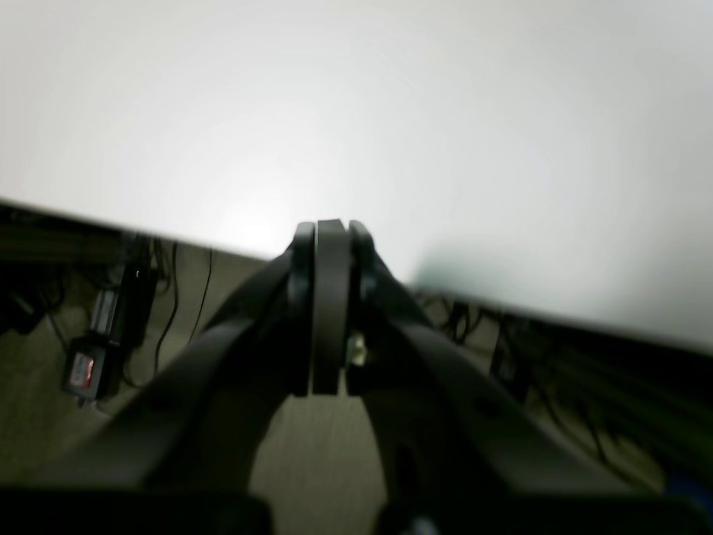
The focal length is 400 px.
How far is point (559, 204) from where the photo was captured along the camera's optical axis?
169 mm

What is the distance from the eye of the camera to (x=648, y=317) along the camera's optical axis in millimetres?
169

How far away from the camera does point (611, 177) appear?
0.167 m

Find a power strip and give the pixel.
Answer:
(105, 335)

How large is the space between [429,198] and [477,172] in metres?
0.022

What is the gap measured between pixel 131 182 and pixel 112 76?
1.99 inches

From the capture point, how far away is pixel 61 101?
0.626 feet

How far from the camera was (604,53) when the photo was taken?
16.6cm

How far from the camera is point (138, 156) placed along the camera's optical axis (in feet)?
0.621

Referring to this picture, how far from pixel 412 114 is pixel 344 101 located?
0.030 meters

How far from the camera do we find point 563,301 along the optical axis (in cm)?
17.3

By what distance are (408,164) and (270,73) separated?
0.075m

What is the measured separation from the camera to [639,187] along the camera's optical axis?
166 mm

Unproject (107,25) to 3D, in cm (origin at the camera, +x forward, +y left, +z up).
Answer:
(18.6, 12.0, 11.6)

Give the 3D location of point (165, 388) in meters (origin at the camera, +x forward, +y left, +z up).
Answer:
(0.062, 0.030, -0.019)
